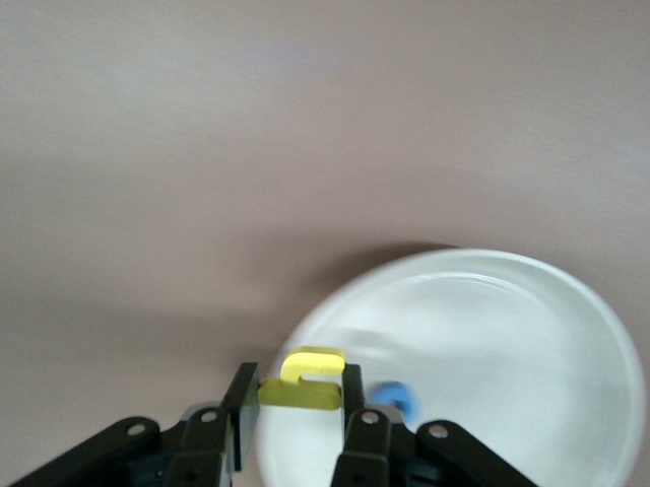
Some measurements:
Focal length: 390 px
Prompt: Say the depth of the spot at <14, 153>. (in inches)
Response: I'd say 7.7 in.

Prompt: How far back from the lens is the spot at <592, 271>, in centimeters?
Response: About 21.8 cm.

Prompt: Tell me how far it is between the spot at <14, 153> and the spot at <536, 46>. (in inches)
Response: Around 10.5 in, point to point.

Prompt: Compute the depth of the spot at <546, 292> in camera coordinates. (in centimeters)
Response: I'd estimate 20.3 cm.

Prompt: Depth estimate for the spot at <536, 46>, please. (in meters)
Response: Approximately 0.196 m.

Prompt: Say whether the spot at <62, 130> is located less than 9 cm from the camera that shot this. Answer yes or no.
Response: No

